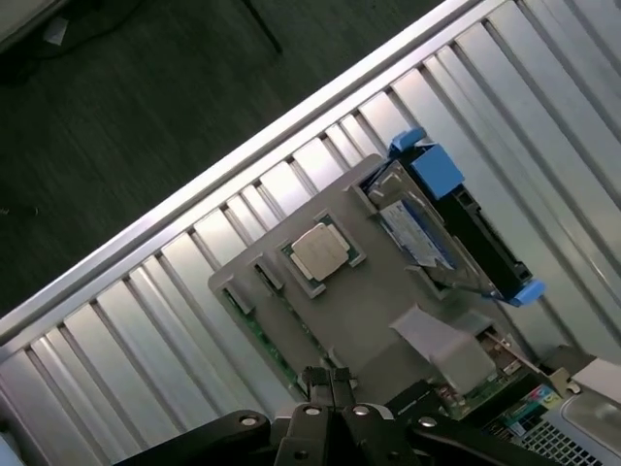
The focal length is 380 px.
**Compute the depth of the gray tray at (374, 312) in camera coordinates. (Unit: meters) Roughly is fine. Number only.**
0.36

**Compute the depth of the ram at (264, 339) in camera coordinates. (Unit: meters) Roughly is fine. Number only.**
0.35

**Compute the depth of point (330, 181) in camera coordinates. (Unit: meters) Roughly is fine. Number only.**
0.37

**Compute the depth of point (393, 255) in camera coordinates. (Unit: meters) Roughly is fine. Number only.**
0.36

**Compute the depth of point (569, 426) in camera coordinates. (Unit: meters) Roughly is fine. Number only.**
0.29

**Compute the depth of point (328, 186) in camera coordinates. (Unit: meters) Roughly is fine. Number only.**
0.37

